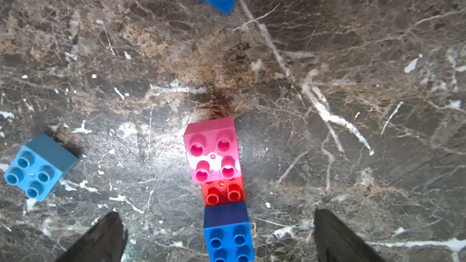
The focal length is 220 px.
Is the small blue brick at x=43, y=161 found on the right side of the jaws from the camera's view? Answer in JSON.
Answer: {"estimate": false}
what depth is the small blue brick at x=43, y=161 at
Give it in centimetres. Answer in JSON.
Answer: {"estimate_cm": 15.4}
